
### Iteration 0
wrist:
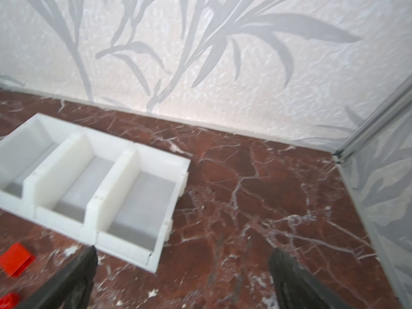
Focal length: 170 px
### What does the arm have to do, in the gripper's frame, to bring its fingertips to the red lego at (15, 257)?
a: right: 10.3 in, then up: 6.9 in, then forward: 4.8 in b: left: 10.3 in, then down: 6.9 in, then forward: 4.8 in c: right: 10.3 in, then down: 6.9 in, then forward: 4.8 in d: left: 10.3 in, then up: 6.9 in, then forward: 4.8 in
b

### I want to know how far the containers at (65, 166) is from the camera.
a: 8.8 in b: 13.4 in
b

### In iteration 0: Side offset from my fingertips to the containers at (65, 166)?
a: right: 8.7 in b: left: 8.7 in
b


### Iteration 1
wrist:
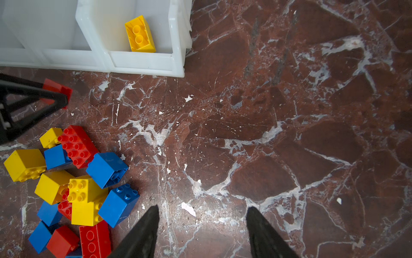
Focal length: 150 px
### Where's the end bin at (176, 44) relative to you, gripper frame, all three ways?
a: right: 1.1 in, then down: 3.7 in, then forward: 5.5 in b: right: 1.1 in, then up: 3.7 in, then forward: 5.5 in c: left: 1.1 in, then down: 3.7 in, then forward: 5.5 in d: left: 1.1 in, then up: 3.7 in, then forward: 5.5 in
d


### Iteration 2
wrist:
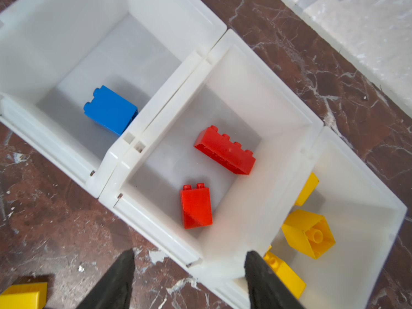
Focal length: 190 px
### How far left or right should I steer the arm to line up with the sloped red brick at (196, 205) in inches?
right: 0.5 in

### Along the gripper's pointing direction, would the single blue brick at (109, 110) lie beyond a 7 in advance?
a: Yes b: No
b

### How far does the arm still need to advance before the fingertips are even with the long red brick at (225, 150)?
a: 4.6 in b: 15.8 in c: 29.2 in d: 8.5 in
a

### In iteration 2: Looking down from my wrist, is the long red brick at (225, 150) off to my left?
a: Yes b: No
b

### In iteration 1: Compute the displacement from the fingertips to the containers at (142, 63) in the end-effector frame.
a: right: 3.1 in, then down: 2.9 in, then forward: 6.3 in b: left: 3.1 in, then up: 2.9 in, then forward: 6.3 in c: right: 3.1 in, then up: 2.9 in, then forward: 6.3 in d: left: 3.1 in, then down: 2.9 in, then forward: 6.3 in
b

